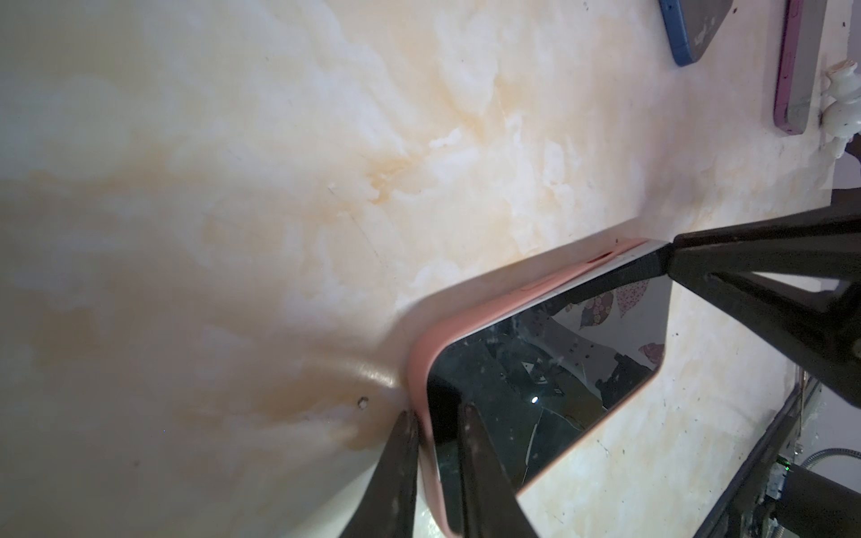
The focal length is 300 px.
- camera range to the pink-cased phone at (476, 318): 100 millimeters.
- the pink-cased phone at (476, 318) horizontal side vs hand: Right.
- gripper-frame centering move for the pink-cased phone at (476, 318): Right by 15 millimeters; up by 26 millimeters.
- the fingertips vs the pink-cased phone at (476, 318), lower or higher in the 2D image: Lower.
